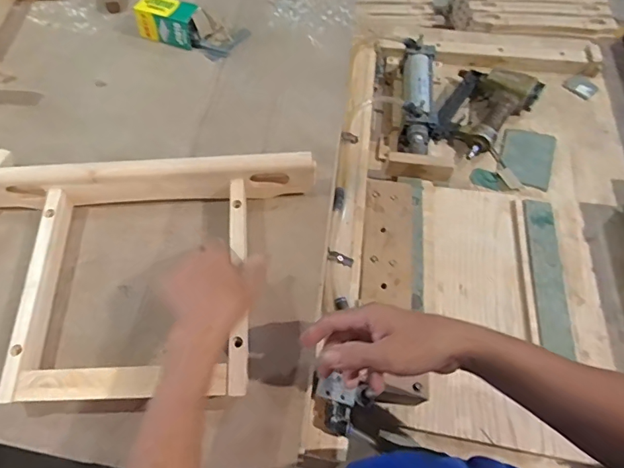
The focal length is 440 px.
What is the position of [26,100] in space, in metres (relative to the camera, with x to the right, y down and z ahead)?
(-0.527, -0.245, 0.735)

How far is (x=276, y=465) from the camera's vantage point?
508 mm

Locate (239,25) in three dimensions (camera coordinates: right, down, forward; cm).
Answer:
(-15.0, -42.7, 86.6)

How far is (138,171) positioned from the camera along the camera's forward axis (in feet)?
1.980

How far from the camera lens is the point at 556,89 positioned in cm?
101.2

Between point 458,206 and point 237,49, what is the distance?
51.6cm

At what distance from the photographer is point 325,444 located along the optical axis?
1.942ft

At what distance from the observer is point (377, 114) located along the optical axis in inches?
37.70

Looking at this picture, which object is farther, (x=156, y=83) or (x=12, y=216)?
(x=156, y=83)

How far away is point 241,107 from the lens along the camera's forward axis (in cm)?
75.2

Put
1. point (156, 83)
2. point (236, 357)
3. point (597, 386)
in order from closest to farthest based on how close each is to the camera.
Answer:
point (597, 386) → point (236, 357) → point (156, 83)

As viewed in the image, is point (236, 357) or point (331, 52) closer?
point (236, 357)

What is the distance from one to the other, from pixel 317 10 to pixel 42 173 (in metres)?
0.630

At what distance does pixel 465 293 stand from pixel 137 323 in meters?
0.524

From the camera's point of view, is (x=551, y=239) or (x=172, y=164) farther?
(x=551, y=239)

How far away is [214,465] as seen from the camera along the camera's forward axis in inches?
19.32

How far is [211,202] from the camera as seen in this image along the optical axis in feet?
2.123

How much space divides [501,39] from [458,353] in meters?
0.842

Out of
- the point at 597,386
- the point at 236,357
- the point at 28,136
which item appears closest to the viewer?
the point at 597,386

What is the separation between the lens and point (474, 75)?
0.984 meters

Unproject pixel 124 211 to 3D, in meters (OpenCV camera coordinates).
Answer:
(-0.289, -0.035, 0.639)

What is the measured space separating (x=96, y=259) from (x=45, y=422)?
21.9 centimetres

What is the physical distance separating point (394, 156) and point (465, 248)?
8.06 inches
